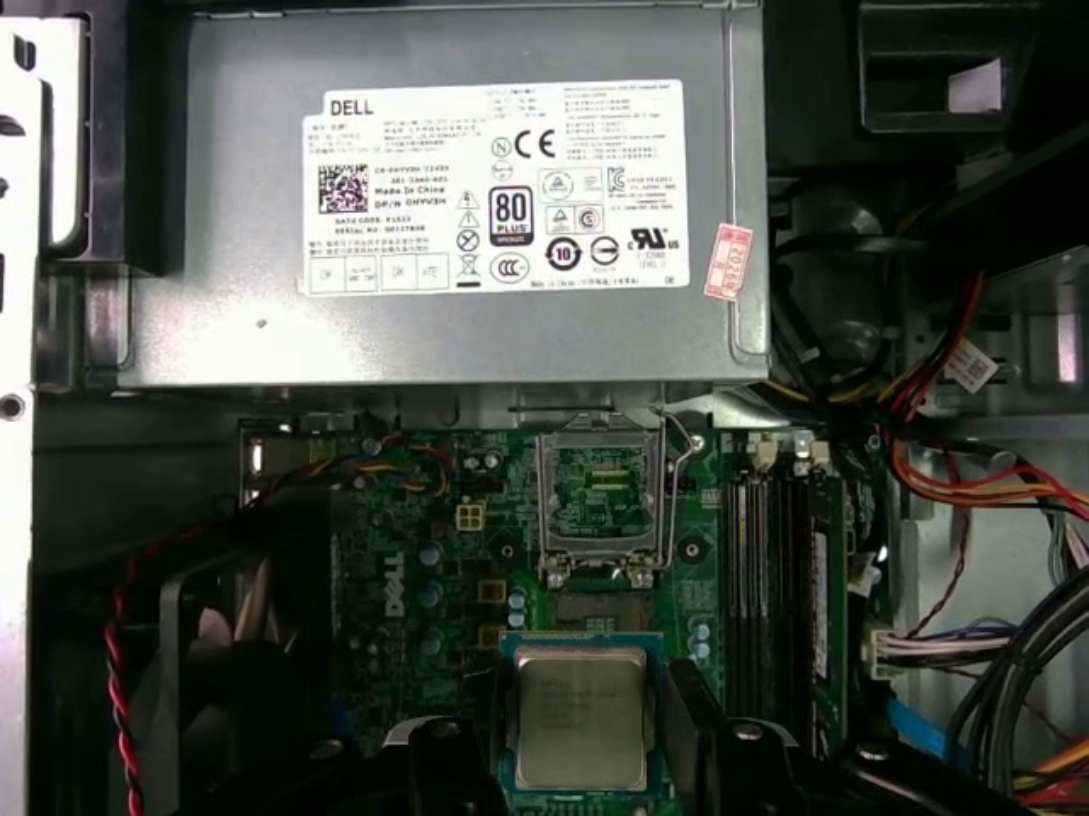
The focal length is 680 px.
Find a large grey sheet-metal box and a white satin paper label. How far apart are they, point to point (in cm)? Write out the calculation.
Large grey sheet-metal box: at (443, 340), depth ≈ 13.5 cm
White satin paper label: at (511, 187), depth ≈ 13.6 cm
Offset in the image plane ≈ 3.4 cm
Depth offset = 13.6 - 13.5 = 0.1 cm
Total distance = sqrt(offset in the image plane^2 + depth offset^2) = sqrt(3.4^2 + 0.1^2) = 3.4 cm
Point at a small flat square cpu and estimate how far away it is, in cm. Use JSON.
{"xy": [581, 716], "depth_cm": 15.1}
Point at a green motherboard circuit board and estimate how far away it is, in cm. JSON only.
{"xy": [427, 544], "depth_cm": 27.4}
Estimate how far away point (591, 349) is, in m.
0.135
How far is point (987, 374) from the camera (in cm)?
23.7
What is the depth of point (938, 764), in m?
0.101
